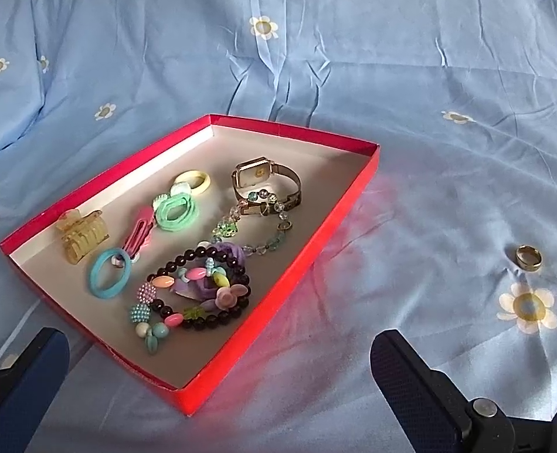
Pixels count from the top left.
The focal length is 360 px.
For pixel (x=243, y=265) versus pixel (x=283, y=288), closer to the camera is pixel (x=283, y=288).
For pixel (x=112, y=216) versus pixel (x=256, y=29), closer to the camera is pixel (x=112, y=216).
For pixel (x=109, y=374) versus pixel (x=253, y=66), closer to the camera is pixel (x=109, y=374).
